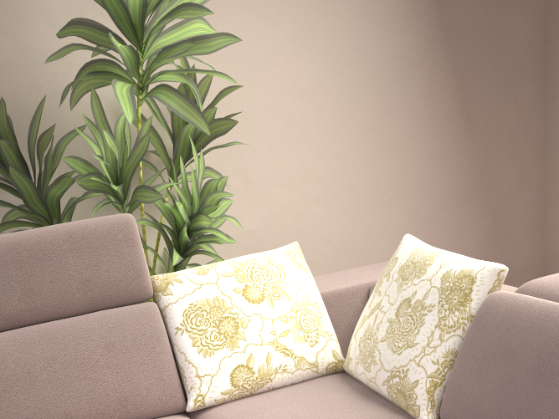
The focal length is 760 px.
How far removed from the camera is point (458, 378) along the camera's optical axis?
5.92 ft

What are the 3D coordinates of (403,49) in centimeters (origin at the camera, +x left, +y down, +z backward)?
(-53, -66, -360)

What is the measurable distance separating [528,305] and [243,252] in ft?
5.91

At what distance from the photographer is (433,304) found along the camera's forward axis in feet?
6.46

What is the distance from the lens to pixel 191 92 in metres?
2.93

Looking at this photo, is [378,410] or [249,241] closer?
[378,410]

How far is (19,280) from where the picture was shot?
2.15 metres

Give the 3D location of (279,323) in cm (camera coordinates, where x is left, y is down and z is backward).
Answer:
(0, 33, -226)

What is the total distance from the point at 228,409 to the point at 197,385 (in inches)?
4.5

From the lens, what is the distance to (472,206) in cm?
380

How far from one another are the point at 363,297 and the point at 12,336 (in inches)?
44.5

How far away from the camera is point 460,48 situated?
3.70m

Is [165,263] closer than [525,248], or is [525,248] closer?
[165,263]

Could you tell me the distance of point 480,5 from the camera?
147 inches

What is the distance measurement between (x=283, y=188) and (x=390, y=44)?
0.76 metres

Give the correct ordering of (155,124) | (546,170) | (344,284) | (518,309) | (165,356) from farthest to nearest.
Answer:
(546,170) → (155,124) → (344,284) → (165,356) → (518,309)

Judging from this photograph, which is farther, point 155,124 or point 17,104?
point 155,124

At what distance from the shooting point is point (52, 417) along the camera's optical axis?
2019 millimetres

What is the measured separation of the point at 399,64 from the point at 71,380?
2.16 m

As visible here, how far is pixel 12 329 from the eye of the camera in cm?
216

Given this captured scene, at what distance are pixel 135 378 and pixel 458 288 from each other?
927 mm

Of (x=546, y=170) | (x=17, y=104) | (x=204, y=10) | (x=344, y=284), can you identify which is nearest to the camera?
(x=204, y=10)

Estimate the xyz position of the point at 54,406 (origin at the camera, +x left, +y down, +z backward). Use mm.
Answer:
(624, 531, -2030)
